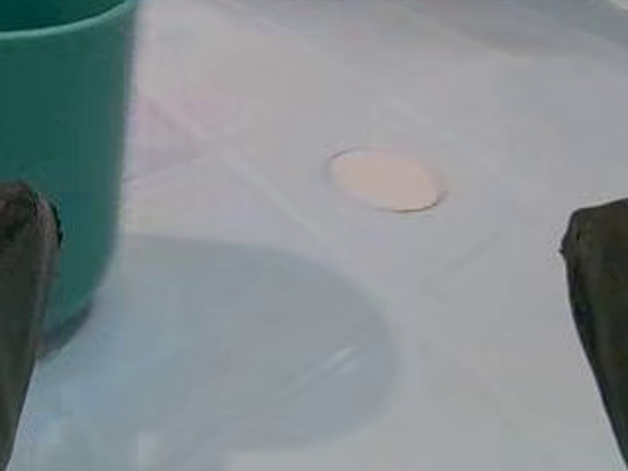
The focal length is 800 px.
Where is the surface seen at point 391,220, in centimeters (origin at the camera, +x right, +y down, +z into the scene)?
(2.9, -0.6, 31.0)

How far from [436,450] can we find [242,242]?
0.324 ft

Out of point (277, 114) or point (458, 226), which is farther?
point (277, 114)

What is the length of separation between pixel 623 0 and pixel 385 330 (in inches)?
18.81

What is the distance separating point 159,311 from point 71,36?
0.341ft

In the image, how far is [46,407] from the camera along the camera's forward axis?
202mm

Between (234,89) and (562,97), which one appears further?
(562,97)

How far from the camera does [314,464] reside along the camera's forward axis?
20.6 centimetres

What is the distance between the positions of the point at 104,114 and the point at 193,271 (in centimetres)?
8.9

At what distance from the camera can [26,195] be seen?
8.8 cm

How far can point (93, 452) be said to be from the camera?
0.194 m

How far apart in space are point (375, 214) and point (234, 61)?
0.464 feet

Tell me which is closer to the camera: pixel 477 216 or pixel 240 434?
pixel 240 434

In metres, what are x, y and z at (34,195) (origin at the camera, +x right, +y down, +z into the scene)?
(-0.032, -0.005, 0.090)

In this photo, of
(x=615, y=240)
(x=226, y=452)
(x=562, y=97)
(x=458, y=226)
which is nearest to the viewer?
(x=615, y=240)

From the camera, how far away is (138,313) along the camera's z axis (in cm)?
23.7

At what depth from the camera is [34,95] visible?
0.157 meters

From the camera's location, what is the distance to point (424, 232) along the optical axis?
308 mm

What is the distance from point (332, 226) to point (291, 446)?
0.107 metres

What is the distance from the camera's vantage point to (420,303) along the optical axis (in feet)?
0.888

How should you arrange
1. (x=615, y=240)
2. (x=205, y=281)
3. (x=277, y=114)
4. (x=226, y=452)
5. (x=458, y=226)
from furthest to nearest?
(x=277, y=114) > (x=458, y=226) > (x=205, y=281) > (x=226, y=452) > (x=615, y=240)

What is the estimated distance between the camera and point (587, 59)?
0.510 metres

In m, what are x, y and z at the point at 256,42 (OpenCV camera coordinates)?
(-0.032, -0.107, 0.437)
